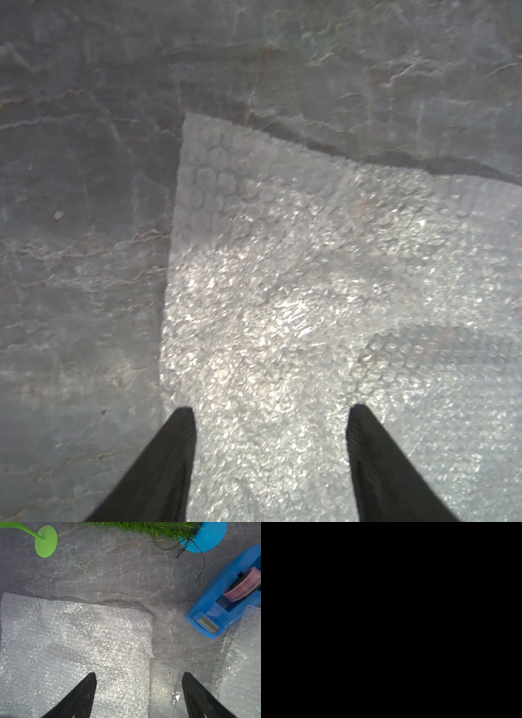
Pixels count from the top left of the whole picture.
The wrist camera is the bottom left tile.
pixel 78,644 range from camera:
25.8 cm
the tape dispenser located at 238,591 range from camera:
12.0 cm
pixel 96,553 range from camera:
24.3 cm
